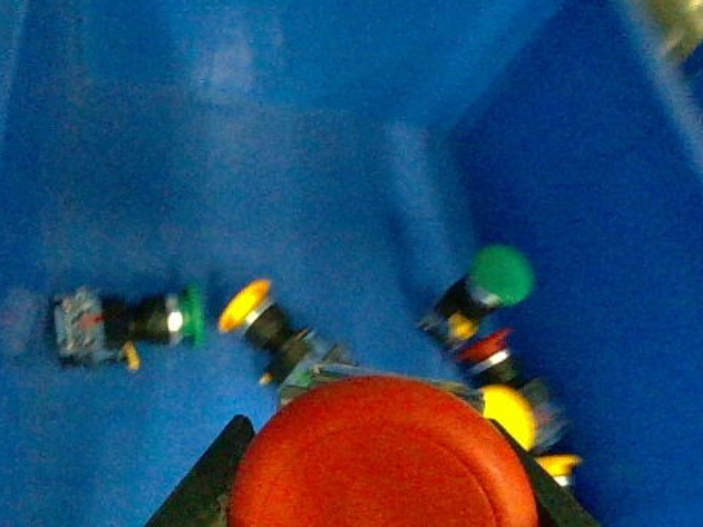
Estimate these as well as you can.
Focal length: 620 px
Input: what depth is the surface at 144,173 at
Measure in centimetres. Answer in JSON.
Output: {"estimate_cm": 39}
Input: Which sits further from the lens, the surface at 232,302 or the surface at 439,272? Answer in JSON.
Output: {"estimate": "surface at 439,272"}
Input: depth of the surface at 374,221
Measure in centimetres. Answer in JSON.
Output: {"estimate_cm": 44}
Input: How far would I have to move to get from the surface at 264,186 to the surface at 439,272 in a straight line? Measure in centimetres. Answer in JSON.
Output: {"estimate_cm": 14}
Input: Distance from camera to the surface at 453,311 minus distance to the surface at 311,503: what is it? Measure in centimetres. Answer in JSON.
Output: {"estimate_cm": 31}
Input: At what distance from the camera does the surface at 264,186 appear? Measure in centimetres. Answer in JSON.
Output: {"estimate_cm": 42}
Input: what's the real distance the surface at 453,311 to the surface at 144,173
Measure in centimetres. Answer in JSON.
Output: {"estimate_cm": 21}
